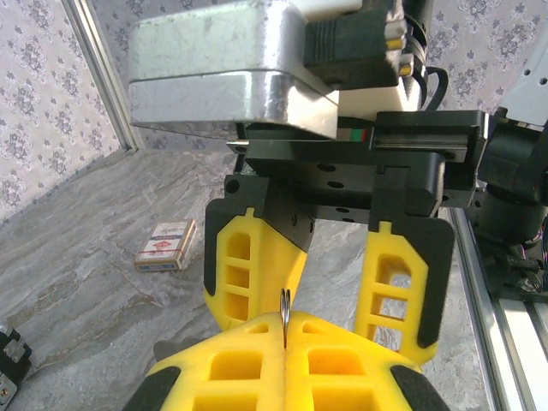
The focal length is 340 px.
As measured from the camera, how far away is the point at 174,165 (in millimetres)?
689

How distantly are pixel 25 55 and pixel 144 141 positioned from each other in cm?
30.5

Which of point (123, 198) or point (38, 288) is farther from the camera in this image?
point (123, 198)

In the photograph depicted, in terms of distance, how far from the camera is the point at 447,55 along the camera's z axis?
576mm

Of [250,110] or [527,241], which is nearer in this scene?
[250,110]

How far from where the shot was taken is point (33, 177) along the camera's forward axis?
2.110 ft

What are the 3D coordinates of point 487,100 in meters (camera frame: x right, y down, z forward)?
(0.377, -0.190, 0.599)

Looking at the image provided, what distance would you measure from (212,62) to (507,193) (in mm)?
383

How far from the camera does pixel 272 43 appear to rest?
0.063 m

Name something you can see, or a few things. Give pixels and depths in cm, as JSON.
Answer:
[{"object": "small card box", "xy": [167, 245], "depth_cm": 44.3}]

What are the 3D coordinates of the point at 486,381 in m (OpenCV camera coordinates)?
(0.172, 0.145, 0.274)

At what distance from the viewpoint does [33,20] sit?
0.633 meters

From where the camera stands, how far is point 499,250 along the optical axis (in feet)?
1.245

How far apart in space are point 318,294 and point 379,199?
0.279m

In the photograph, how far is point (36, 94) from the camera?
2.108ft

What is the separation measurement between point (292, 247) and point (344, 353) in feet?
0.286

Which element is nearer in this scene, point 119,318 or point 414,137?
point 414,137

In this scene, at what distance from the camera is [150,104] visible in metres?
0.080
